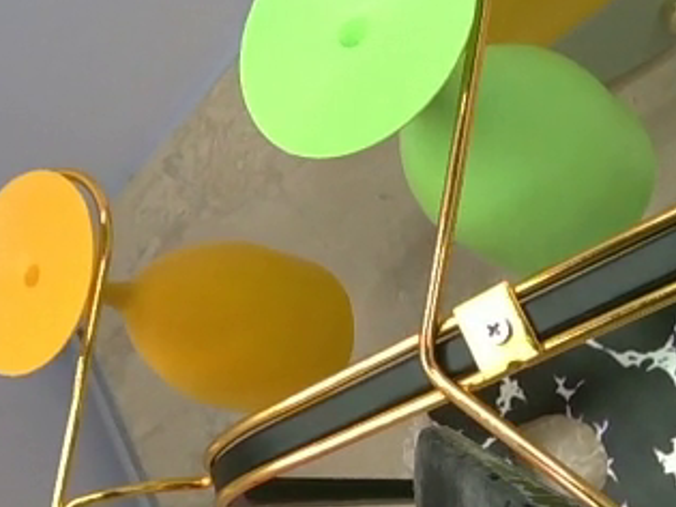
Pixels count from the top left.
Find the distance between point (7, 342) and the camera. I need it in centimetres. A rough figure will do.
The depth is 29 centimetres.

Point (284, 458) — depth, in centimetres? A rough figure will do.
Roughly 24 centimetres from the viewpoint.

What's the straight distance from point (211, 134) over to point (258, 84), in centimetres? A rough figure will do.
It comes to 43 centimetres.

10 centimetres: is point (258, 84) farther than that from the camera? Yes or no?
yes

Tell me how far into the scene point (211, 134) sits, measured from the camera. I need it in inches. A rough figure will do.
Close to 26 inches.

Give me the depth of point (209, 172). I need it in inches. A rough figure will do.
26 inches, roughly.

